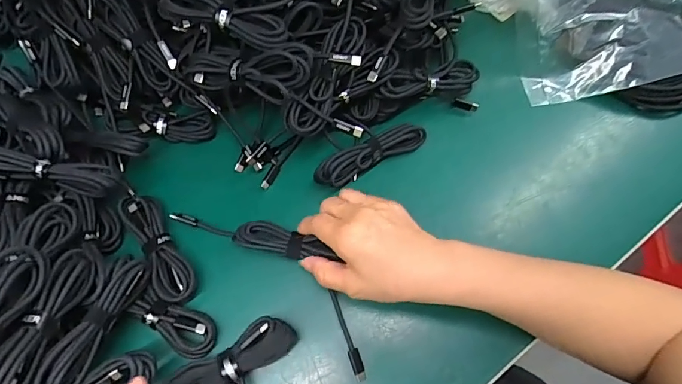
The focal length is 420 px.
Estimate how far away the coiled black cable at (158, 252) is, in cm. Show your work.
Edges: (138, 195), (180, 304)
Actual size ≈ 10.5 cm
Apparent size = √((180 - 138)² + (304 - 195)²) = 117 px
Distance from the camera = focal length × actual size / apparent size = 420 × 10.5 / 117 = 37.7 cm
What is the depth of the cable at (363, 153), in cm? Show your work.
Edges: (316, 182), (422, 127)
Actual size ≈ 11.4 cm
Apparent size = √((422 - 316)² + (182 - 127)²) = 119 px
Distance from the camera = focal length × actual size / apparent size = 420 × 11.4 / 119 = 40.2 cm
